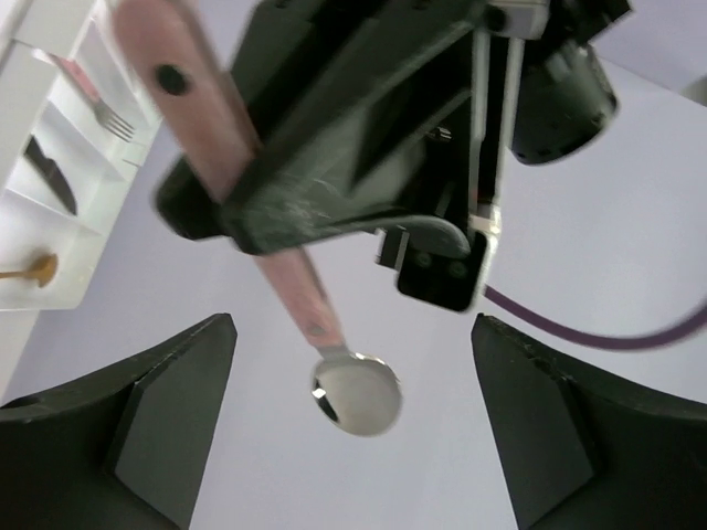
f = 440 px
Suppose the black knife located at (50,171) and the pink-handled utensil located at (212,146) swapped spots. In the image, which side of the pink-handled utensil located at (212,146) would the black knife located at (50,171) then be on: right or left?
Right
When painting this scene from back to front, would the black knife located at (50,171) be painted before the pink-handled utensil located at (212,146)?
Yes
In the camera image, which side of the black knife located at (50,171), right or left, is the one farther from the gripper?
Left
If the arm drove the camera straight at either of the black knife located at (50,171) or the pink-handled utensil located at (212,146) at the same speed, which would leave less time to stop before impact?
The pink-handled utensil
